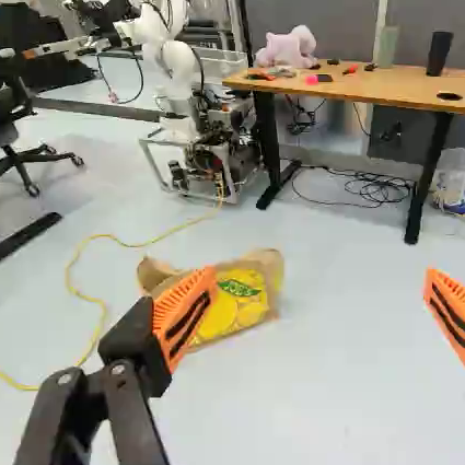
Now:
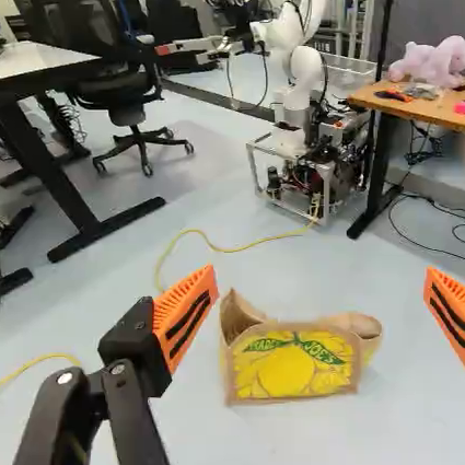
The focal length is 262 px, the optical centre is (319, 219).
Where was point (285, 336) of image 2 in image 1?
hidden
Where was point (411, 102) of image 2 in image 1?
[275, 80]
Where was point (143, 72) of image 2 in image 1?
[8, 89]
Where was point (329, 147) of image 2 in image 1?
[222, 131]
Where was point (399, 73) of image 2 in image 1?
[265, 59]
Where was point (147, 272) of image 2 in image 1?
[58, 282]
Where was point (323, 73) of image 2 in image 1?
[197, 64]
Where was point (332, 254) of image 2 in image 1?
[245, 225]
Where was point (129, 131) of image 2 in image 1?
[2, 154]
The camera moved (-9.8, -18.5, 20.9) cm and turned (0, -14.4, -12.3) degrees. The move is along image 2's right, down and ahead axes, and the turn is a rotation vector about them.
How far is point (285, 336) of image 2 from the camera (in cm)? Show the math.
In image 1: hidden, so can't triangulate
Estimated depth ≈ 73.6 cm
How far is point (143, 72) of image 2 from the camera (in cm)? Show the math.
In image 1: (8, 89)
Lens distortion: too large to triangulate
Estimated depth ≈ 152.3 cm
